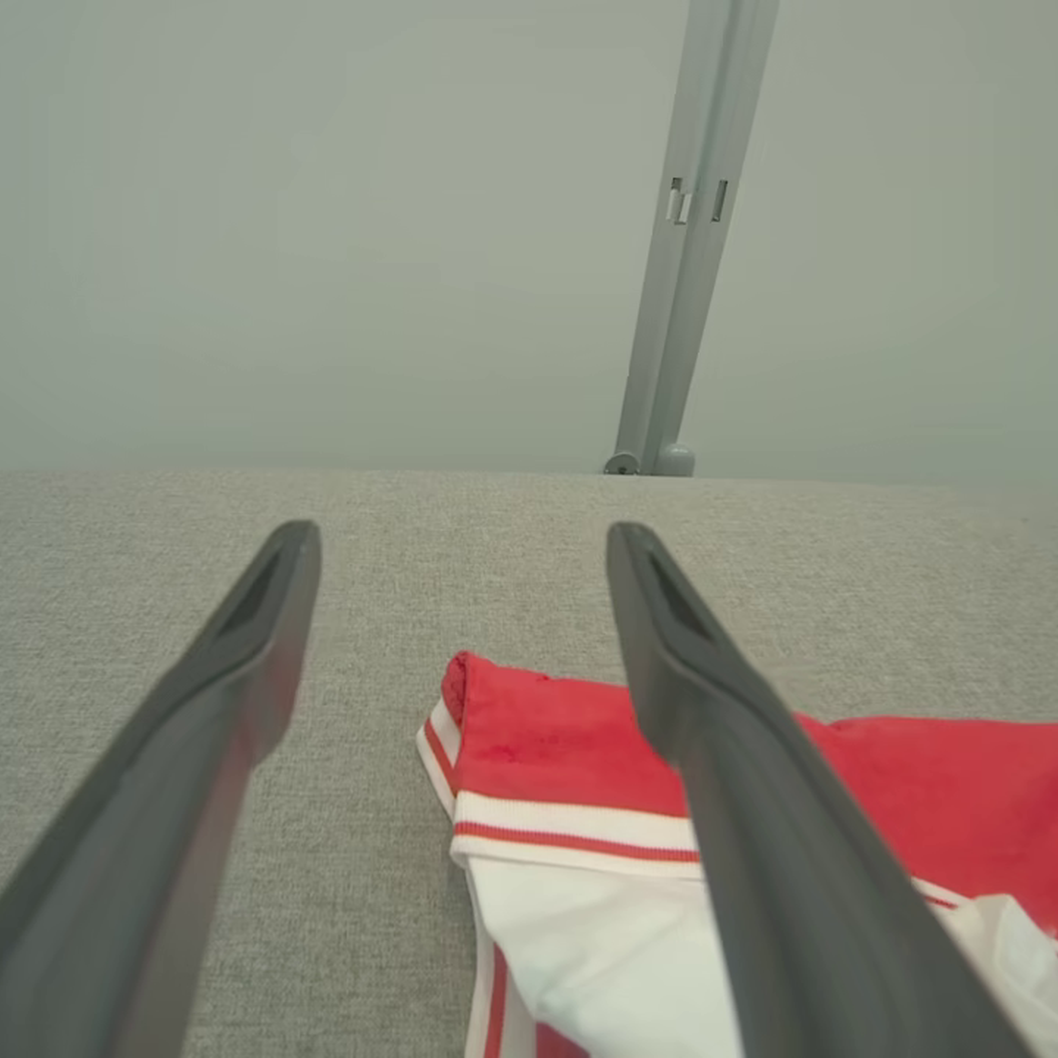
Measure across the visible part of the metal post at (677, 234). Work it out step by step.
True span ~ 7.0 cm
Opposite edges: (651, 230), (724, 243)
Span in pixels = sqrt((724 - 651)**2 + (243 - 230)**2) = 74 px
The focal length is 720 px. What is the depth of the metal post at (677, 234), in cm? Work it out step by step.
Depth = focal length * true span / span in pixels = 720 * 7.0 / 74 = 68.1 cm
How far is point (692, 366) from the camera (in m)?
0.714
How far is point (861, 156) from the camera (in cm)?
62.1
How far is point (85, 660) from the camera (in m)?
0.272
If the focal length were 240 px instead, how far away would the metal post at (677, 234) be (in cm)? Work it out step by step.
Depth = focal length * true span / span in pixels = 240 * 7.0 / 74 = 22.7 cm
